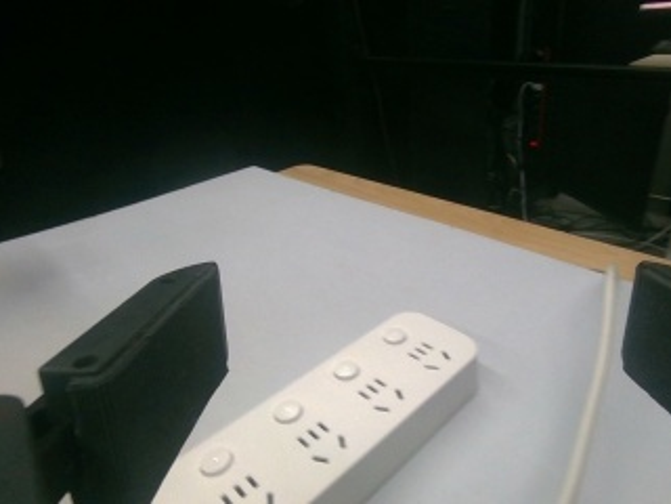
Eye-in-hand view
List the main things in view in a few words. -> Power strip, white cable, table, black gripper fingers
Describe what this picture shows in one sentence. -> A white power strip with several sockets and round buttons lies on a pale-covered table between two black gripper fingers, with a dark, cluttered background behind.
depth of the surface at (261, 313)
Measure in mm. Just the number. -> 389
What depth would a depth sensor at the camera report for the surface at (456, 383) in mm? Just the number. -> 265
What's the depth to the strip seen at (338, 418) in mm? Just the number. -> 241
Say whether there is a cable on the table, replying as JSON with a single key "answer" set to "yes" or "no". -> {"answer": "yes"}
